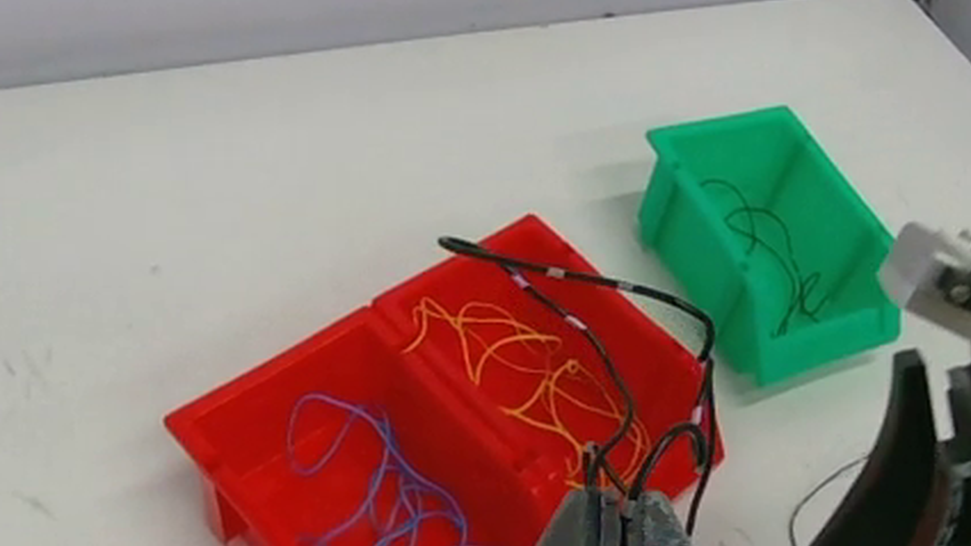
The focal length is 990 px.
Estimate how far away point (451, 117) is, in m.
0.738
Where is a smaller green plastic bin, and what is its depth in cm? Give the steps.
Pixel: (761, 215)
Edges: (687, 123), (849, 356)
Apparent size = sqrt((849 - 687)**2 + (356 - 123)**2) = 284 px
Physical size ~ 19.1 cm
Depth = focal length * physical size / apparent size = 990 * 19.1 / 284 = 66.6 cm
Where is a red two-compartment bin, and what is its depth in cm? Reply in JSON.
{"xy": [412, 426], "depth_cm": 53.2}
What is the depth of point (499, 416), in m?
0.503
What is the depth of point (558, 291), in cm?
59.1
